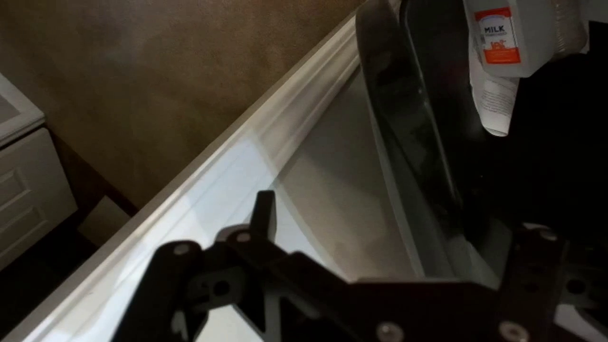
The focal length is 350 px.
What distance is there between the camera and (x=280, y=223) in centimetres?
36.7

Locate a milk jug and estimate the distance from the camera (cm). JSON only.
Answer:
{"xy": [513, 38], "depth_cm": 56.9}

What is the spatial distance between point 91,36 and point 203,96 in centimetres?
50.8

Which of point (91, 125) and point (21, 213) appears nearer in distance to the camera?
point (91, 125)

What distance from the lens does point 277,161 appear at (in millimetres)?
384

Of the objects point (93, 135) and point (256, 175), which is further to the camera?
point (93, 135)

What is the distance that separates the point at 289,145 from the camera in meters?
0.407

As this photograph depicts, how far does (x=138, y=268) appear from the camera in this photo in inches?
10.32

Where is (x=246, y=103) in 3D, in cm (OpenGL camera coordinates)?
(-21.5, 24.7, -126.0)

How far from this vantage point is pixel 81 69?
151.4 centimetres

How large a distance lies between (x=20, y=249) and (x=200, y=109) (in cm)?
177.3

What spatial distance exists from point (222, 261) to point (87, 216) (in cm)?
285.3

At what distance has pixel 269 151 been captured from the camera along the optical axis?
1.252 ft

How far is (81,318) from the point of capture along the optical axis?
23.5 centimetres

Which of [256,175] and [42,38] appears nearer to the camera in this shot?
[256,175]

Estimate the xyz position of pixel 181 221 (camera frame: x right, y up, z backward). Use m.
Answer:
(-0.103, -0.041, -0.290)

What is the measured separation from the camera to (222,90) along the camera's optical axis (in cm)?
126.6

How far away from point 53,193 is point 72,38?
1.254 m
